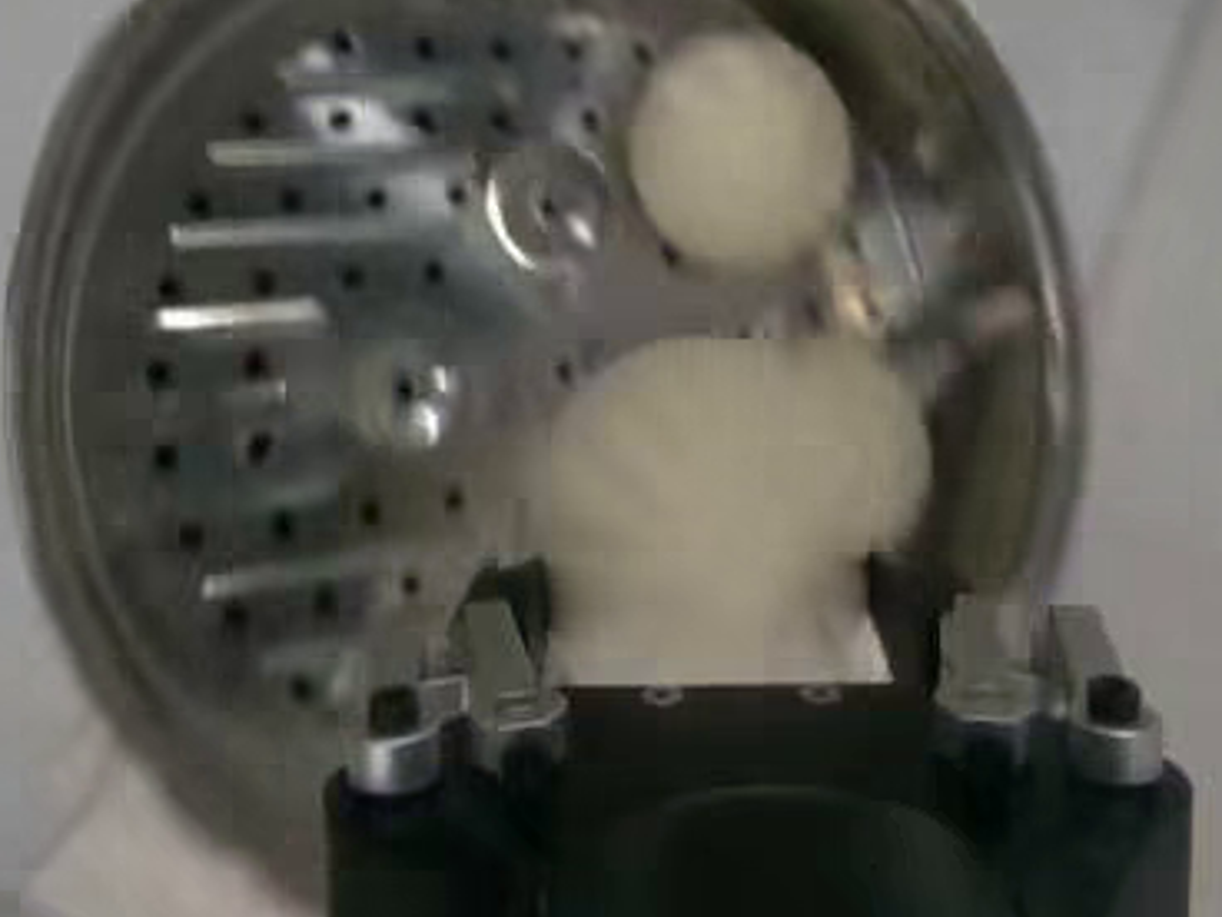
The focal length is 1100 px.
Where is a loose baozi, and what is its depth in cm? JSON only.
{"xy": [742, 151], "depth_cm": 33.7}
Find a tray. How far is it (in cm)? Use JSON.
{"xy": [310, 330], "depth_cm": 31.6}
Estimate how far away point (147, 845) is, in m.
0.245
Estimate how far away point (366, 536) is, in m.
0.321
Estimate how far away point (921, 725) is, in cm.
15.7
